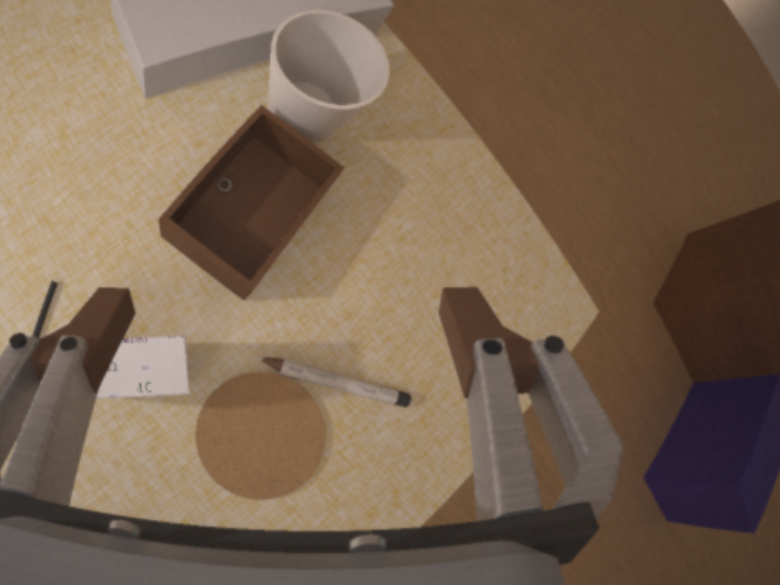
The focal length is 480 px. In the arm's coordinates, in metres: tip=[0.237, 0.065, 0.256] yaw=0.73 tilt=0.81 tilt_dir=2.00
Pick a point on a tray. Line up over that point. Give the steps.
Tray: at (253, 202)
Going straight down, the gripper lands at: (221, 343)
Gap right in the picture ≈ 0.019 m
Gap up in the picture ≈ 0.100 m
Picture right, in the arm's axes = (cos(yaw), sin(yaw)) = (cos(0.73), sin(0.73)) = (0.745, 0.667)
Picture up, in the arm's axes = (-sin(yaw), cos(yaw)) = (-0.667, 0.745)
Move = gap right · picture right + gap up · picture up = 0.019 · (0.745, 0.667) + 0.100 · (-0.667, 0.745) = (-0.053, 0.087) m
Target = tip + move = (0.237, 0.065) + (-0.053, 0.087) = (0.184, 0.152) m
Length of the move = √((-0.053)² + 0.087²) = 0.102 m
Lined up before moving (within 0.02 m)? 0.102 ≥ 0.02, so no
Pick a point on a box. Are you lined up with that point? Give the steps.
Box: at (148, 369)
Going straight down, the gripper lands at: (221, 343)
Gap right in the picture ≈ -0.044 m
Gap up in the picture ≈ -0.019 m
Picture right, in the arm's axes = (cos(yaw), sin(yaw)) = (cos(0.73), sin(0.73)) = (0.745, 0.667)
Picture up, in the arm's axes = (-sin(yaw), cos(yaw)) = (-0.667, 0.745)
Move = gap right · picture right + gap up · picture up = -0.044 · (0.745, 0.667) + (-0.019) · (-0.667, 0.745) = (-0.020, -0.044) m
Target = tip + move = (0.237, 0.065) + (-0.020, -0.044) = (0.217, 0.021) m
Length of the move = √((-0.020)² + (-0.044)²) = 0.048 m
Lined up (within 0.02 m)? 0.048 ≥ 0.02, so no
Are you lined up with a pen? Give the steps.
Pen: at (337, 381)
Going straight down, the gripper lands at: (221, 343)
Gap right in the picture ≈ 0.078 m
Gap up in the picture ≈ -0.025 m
Picture right, in the arm's axes = (cos(yaw), sin(yaw)) = (cos(0.73), sin(0.73)) = (0.745, 0.667)
Picture up, in the arm's axes = (-sin(yaw), cos(yaw)) = (-0.667, 0.745)
Move = gap right · picture right + gap up · picture up = 0.078 · (0.745, 0.667) + (-0.025) · (-0.667, 0.745) = (0.075, 0.033) m
Target = tip + move = (0.237, 0.065) + (0.075, 0.033) = (0.312, 0.098) m
Length of the move = √(0.075² + 0.033²) = 0.082 m
Lined up (within 0.02 m)? 0.082 ≥ 0.02, so no
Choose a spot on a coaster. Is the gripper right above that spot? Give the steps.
Coaster: at (260, 435)
Going straight down, the gripper lands at: (221, 343)
Gap right in the picture ≈ 0.026 m
Gap up in the picture ≈ -0.062 m
Picture right, in the arm's axes = (cos(yaw), sin(yaw)) = (cos(0.73), sin(0.73)) = (0.745, 0.667)
Picture up, in the arm's axes = (-sin(yaw), cos(yaw)) = (-0.667, 0.745)
Move = gap right · picture right + gap up · picture up = 0.026 · (0.745, 0.667) + (-0.062) · (-0.667, 0.745) = (0.061, -0.029) m
Target = tip + move = (0.237, 0.065) + (0.061, -0.029) = (0.298, 0.036) m
Length of the move = √(0.061² + (-0.029)²) = 0.068 m
Lined up (within 0.02 m)? 0.068 ≥ 0.02, so no
